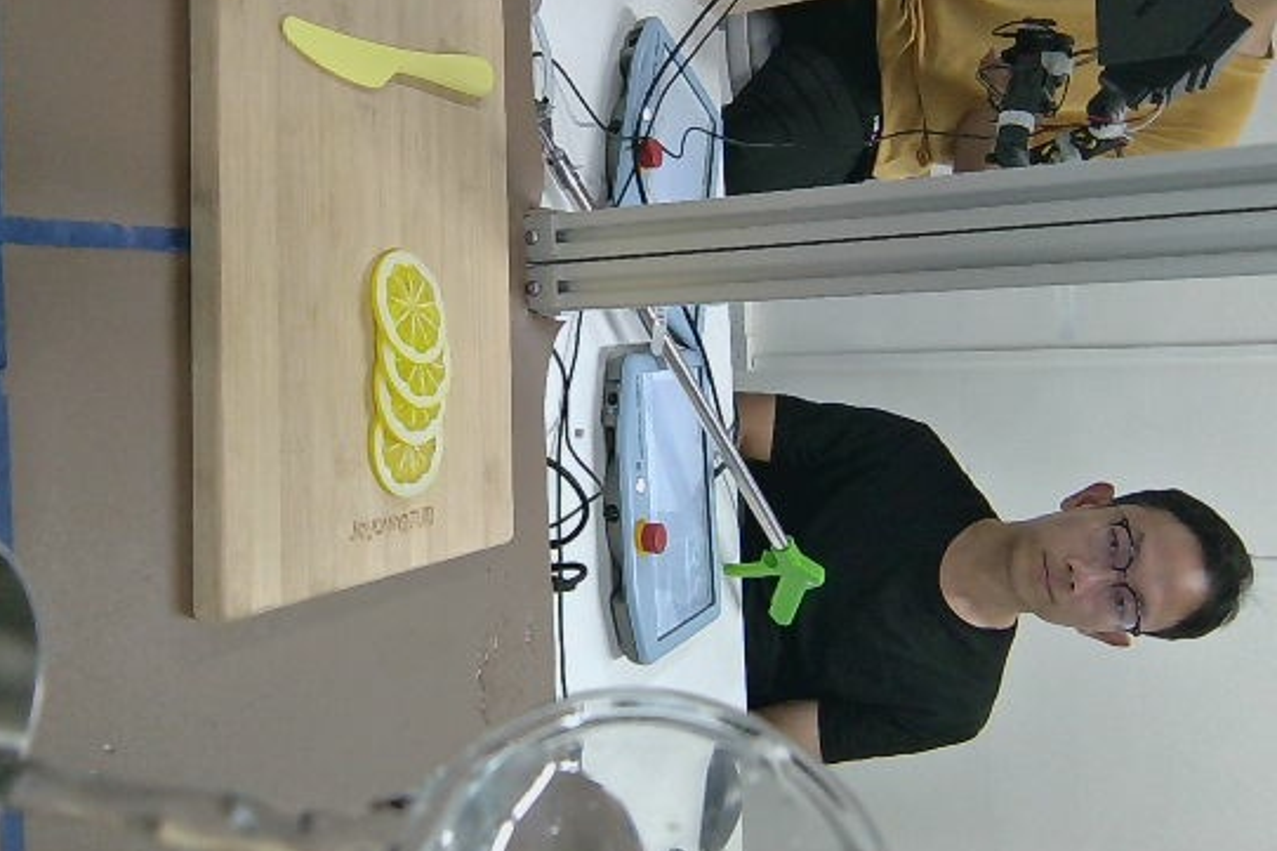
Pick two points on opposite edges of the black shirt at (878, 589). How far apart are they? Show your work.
True size ≈ 46.5 cm
Endpoints: (878, 411), (878, 755)
Size in the image = 755 - 411 = 344 px
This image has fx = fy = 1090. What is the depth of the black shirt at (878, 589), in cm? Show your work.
Distance = focal length · true size / size in the image = 1090 · 46.5 / 344 = 147.3 cm
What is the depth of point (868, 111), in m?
1.594
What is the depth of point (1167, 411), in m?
2.216
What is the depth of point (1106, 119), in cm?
116.0
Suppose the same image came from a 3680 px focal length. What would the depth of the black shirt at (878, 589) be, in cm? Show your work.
Distance = focal length · true size / size in the image = 3680 · 46.5 / 344 = 497.4 cm
